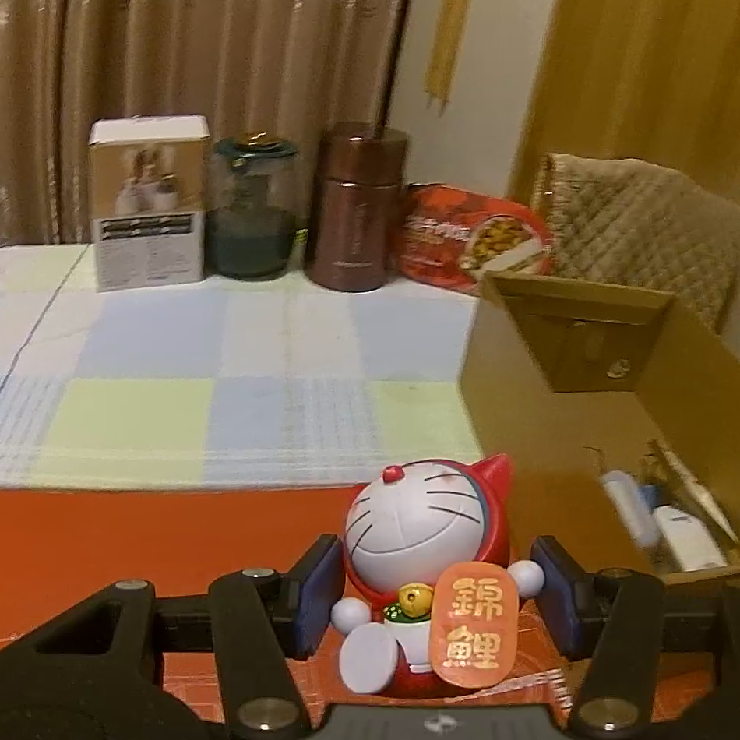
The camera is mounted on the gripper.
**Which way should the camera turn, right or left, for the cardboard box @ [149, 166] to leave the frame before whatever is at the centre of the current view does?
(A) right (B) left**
(A) right

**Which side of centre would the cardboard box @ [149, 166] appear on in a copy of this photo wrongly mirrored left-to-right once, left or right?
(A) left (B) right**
(B) right

